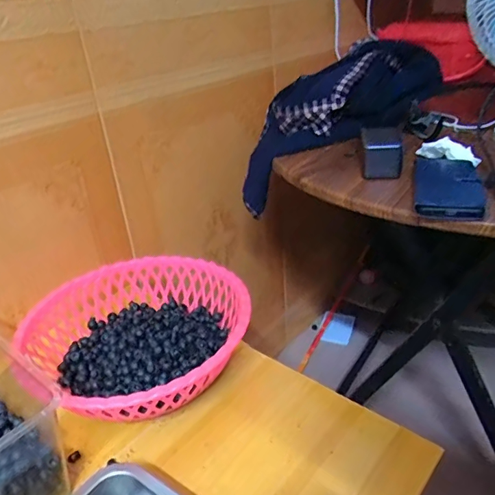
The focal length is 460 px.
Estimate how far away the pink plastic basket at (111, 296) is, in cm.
64.3
